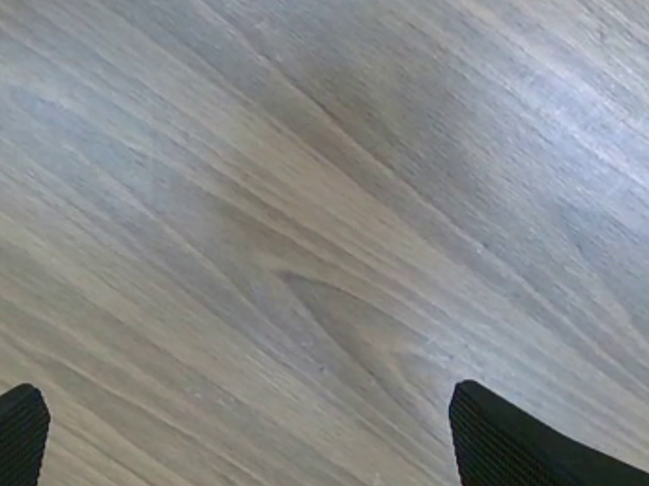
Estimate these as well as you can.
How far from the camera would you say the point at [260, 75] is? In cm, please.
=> 21.6 centimetres
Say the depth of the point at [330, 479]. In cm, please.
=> 25.2 centimetres
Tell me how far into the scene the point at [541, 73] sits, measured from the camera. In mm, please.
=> 215 millimetres
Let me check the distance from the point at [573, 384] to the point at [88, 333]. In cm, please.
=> 15.9 centimetres
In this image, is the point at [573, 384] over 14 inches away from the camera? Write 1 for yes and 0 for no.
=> 0
